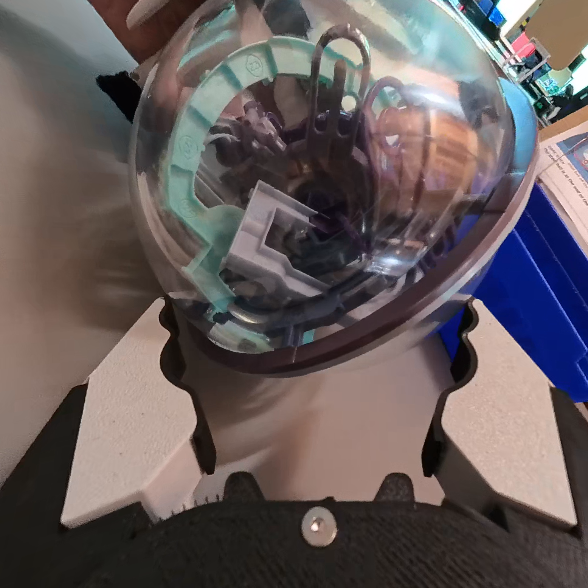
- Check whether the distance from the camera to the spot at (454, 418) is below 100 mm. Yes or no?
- Yes
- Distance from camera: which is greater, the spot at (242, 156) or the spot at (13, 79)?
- The spot at (13, 79)
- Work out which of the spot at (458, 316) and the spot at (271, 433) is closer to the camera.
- The spot at (271, 433)
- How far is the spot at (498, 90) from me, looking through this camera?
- 92 mm
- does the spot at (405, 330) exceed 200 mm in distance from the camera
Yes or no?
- No
